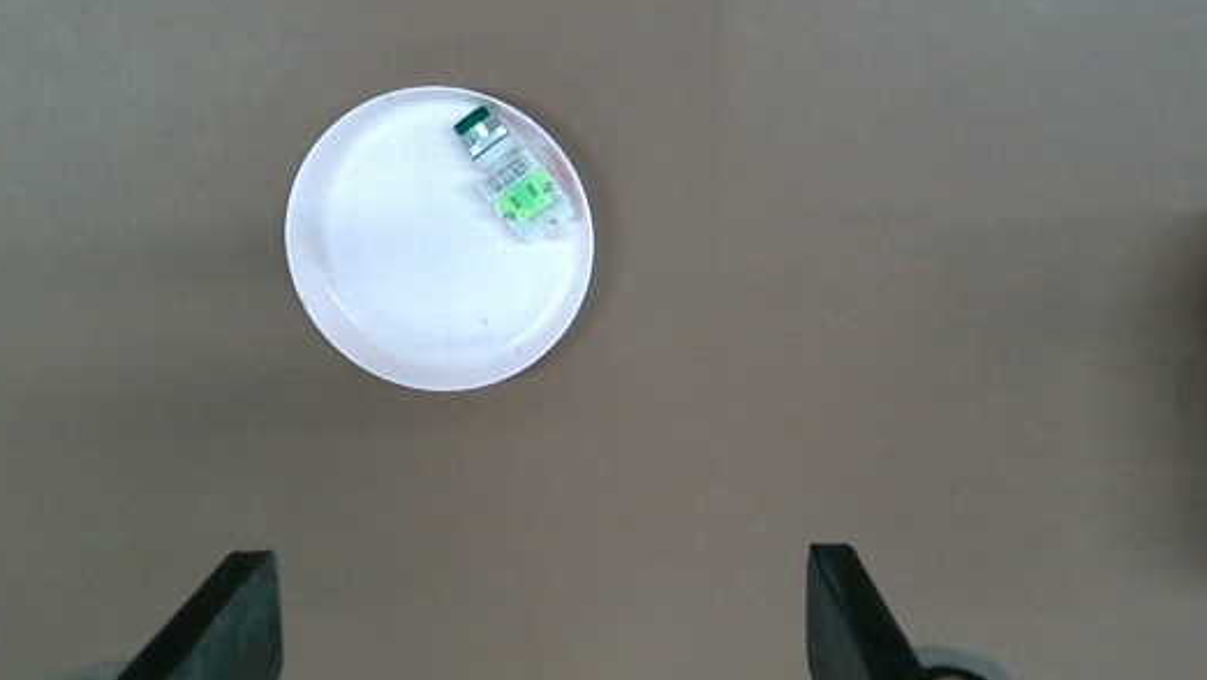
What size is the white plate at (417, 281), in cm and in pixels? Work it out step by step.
Actual span ≈ 18.6 cm
Edges: (285, 239), (593, 239)
Span in the image = 593 − 285 = 308 px
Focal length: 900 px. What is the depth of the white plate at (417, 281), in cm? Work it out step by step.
Depth = focal length × actual span ÷ span in the image = 900 × 18.6 ÷ 308 = 54.4 cm
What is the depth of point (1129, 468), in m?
0.573
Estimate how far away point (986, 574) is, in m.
0.587
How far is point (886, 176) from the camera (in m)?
0.544
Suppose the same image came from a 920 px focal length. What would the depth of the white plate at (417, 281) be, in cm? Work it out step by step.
Depth = focal length × actual span ÷ span in the image = 920 × 18.6 ÷ 308 = 55.6 cm
